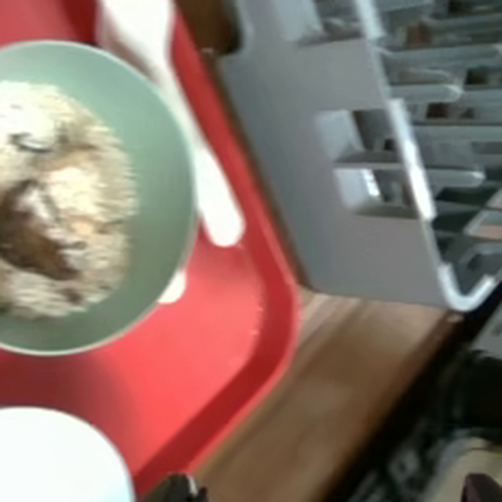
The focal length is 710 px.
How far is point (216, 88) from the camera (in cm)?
37.3
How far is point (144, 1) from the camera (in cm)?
31.4
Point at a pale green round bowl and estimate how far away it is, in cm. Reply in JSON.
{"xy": [59, 64], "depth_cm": 27.7}
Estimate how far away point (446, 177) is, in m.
0.414
